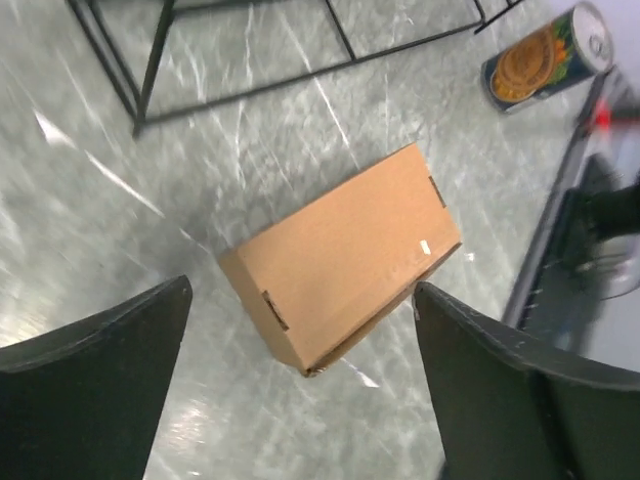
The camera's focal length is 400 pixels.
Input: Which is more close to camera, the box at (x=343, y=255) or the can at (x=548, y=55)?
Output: Comparing the box at (x=343, y=255) with the can at (x=548, y=55), the nearer to the camera is the box.
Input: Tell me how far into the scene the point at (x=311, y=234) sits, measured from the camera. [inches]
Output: The distance from the camera to the point at (x=311, y=234) is 11in.
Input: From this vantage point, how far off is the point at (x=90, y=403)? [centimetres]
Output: From where the picture was taken, the point at (x=90, y=403) is about 9cm away.
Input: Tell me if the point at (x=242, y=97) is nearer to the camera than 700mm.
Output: yes
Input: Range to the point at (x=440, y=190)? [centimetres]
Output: Relative to the camera, the point at (x=440, y=190) sits at a depth of 42cm.
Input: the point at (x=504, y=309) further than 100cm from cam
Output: no
